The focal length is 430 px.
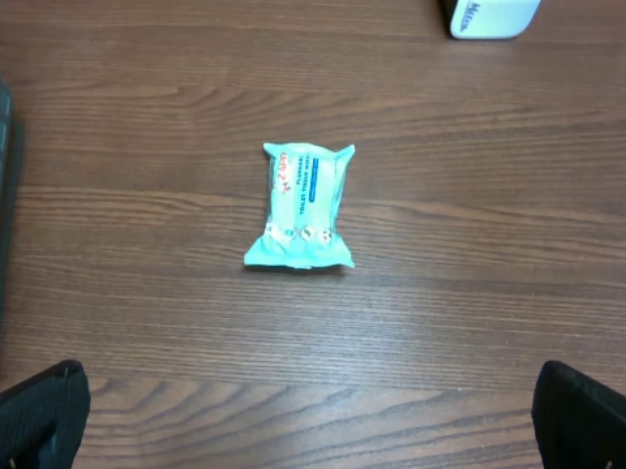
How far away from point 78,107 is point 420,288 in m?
0.370

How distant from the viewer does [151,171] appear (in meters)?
0.388

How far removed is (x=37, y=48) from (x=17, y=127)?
10.3 centimetres

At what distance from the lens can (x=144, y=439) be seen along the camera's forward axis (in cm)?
30.0

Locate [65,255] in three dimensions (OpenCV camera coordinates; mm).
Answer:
(-209, 18, 351)

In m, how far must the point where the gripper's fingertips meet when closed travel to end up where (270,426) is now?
0.240

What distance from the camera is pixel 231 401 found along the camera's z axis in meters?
0.313

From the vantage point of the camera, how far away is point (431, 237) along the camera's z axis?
37.7 centimetres

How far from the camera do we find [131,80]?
1.413 feet

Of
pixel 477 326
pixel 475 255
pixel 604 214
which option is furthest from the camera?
pixel 604 214

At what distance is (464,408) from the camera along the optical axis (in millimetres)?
321

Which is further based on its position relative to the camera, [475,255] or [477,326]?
[475,255]

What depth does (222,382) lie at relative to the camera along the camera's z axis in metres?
0.319

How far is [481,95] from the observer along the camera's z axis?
447 millimetres

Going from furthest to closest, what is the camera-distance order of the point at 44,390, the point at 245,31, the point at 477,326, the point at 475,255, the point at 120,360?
1. the point at 245,31
2. the point at 475,255
3. the point at 477,326
4. the point at 120,360
5. the point at 44,390

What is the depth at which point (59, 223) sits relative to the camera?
1.189ft

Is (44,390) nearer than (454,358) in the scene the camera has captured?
Yes

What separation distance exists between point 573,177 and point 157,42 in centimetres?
44.9

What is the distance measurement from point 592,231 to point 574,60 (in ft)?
0.703

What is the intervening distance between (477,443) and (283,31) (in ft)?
1.441

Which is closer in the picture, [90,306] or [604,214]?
[90,306]

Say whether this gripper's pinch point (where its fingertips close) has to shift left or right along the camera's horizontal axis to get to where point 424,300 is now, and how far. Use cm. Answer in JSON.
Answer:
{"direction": "right", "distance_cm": 9.6}

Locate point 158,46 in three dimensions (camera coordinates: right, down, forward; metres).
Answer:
(-0.167, -0.204, 0.452)

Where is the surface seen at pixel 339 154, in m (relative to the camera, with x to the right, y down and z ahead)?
(0.024, -0.073, 0.385)

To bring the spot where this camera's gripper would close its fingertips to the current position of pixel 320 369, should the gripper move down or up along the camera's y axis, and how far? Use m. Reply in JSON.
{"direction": "down", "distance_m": 0.070}

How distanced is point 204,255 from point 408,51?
1.035 feet

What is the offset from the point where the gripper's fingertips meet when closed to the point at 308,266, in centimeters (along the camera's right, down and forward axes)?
(-0.1, -0.9, 24.1)
